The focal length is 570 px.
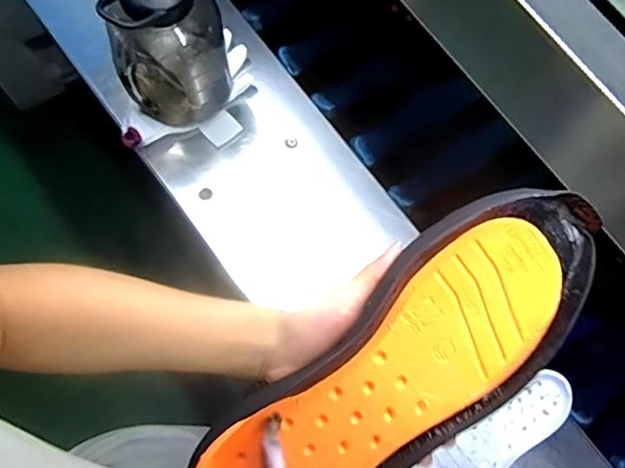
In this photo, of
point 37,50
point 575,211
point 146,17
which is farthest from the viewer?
point 37,50

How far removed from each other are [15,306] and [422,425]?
25.9cm

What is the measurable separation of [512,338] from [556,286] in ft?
0.145

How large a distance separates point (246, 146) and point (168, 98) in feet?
0.389

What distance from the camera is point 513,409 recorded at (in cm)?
65.5

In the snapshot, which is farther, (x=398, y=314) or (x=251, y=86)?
(x=251, y=86)

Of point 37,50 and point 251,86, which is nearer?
point 251,86

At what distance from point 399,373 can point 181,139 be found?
1.796 feet

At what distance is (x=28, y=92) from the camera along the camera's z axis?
1.413 m

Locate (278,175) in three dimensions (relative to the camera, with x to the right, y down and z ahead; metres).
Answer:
(-0.045, -0.080, 0.814)

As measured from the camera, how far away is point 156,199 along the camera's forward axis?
5.177ft

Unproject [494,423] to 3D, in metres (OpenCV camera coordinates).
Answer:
(0.220, 0.229, 0.650)

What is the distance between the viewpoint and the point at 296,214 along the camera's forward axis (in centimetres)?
81.5

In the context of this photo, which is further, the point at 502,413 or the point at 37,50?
the point at 37,50

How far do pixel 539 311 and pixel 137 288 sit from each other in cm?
26.4

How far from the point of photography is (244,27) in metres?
0.849

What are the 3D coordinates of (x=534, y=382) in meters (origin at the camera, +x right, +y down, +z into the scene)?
(0.273, 0.183, 0.660)

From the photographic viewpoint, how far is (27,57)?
1.326 meters

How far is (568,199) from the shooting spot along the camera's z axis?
0.332 metres

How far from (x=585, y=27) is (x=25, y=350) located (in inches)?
16.05

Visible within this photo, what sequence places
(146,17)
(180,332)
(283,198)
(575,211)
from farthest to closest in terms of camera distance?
(283,198) > (146,17) > (180,332) > (575,211)

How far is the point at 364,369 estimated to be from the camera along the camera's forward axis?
14.08 inches

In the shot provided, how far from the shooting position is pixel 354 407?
35.8cm
